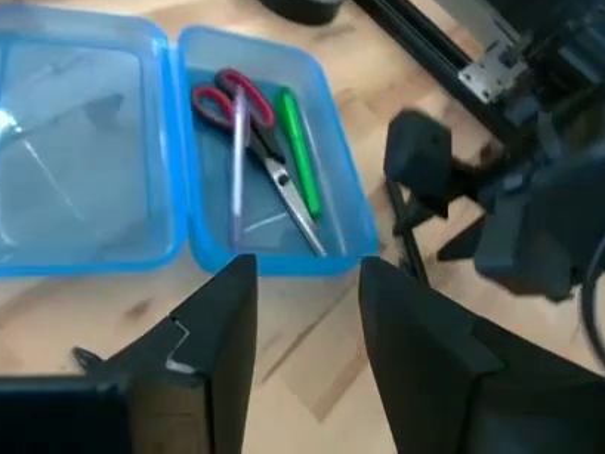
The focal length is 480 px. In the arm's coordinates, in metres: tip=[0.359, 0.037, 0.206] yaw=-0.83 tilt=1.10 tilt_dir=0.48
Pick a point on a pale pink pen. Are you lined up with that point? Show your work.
Pale pink pen: at (238, 157)
Spot straight below the gripper: (107, 446)
Offset right in the picture ~ 0.052 m
Offset up in the picture ~ 0.203 m
Picture right, in the arm's axes = (cos(yaw), sin(yaw)) = (cos(-0.83), sin(-0.83)) = (0.675, -0.738)
Picture up, in the arm's axes = (-sin(yaw), cos(yaw)) = (0.738, 0.675)
Move = offset right * picture right + offset up * picture up = 0.052 * (0.675, -0.738) + 0.203 * (0.738, 0.675) = (0.185, 0.099) m
New position = tip + move = (0.359, 0.037) + (0.185, 0.099) = (0.544, 0.136) m
Distance to move = sqrt(0.185**2 + 0.099**2) = 0.210 m
Lined up (within 0.02 m)? 0.210 >= 0.02, so no
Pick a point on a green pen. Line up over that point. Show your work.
Green pen: at (298, 144)
Spot straight below the gripper: (107, 446)
Offset right in the picture ~ 0.107 m
Offset up in the picture ~ 0.244 m
Picture right, in the arm's axes = (cos(yaw), sin(yaw)) = (cos(-0.83), sin(-0.83)) = (0.675, -0.738)
Picture up, in the arm's axes = (-sin(yaw), cos(yaw)) = (0.738, 0.675)
Move = offset right * picture right + offset up * picture up = 0.107 * (0.675, -0.738) + 0.244 * (0.738, 0.675) = (0.252, 0.086) m
New position = tip + move = (0.359, 0.037) + (0.252, 0.086) = (0.611, 0.123) m
Distance to move = sqrt(0.252**2 + 0.086**2) = 0.266 m
Lined up already (within 0.02 m)? 0.266 >= 0.02, so no
